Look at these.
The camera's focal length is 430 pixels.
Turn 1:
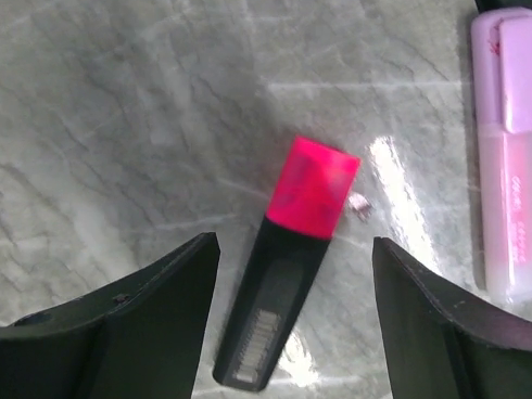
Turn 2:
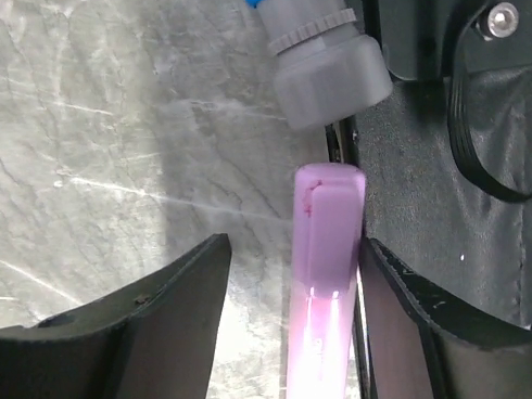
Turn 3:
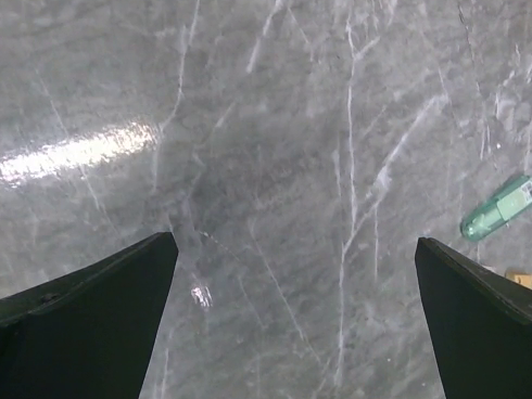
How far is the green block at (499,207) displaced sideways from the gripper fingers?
right 167 millimeters

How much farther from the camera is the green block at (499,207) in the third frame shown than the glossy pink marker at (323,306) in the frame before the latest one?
220 millimeters

